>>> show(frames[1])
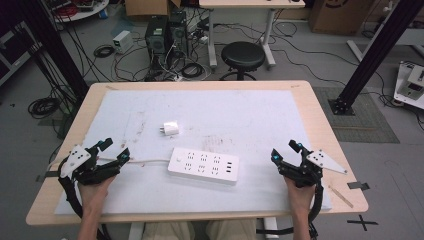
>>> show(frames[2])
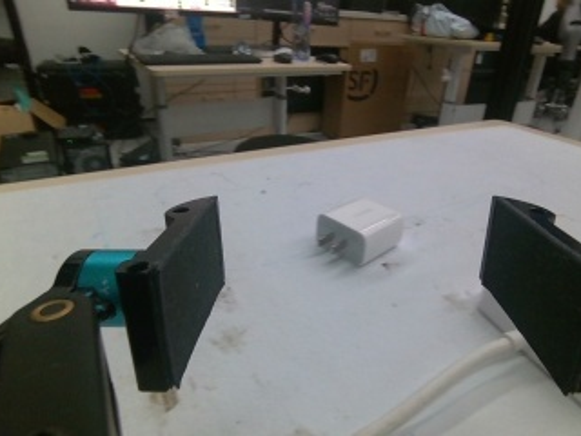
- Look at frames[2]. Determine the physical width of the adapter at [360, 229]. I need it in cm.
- 6.2 cm
